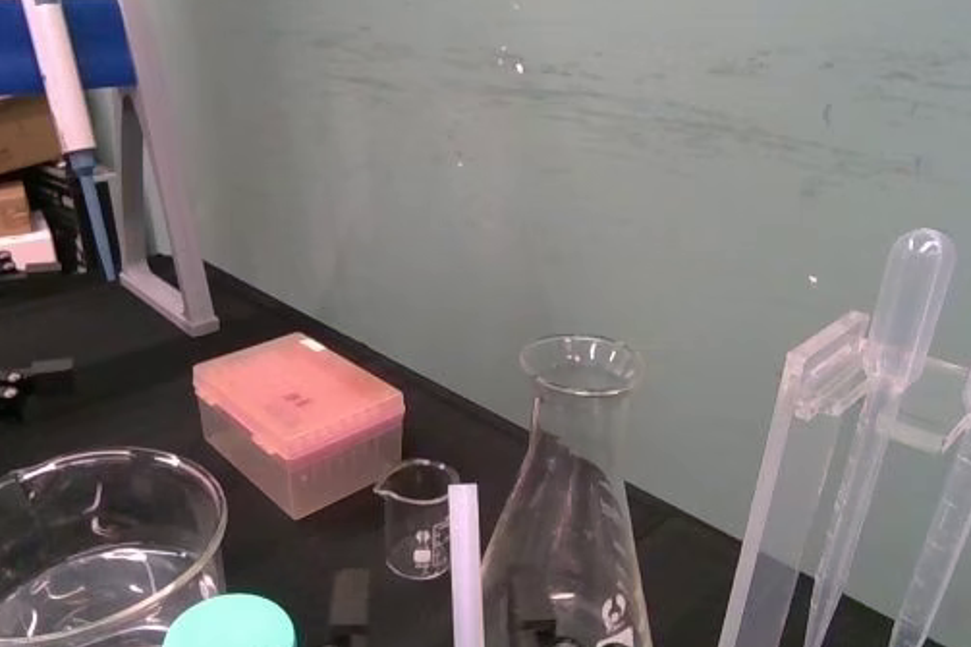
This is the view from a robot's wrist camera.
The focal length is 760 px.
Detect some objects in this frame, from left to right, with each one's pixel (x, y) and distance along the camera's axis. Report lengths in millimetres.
1. orange plastic box: [307, 425]; 423 mm
2. small glass beaker: [414, 495]; 399 mm

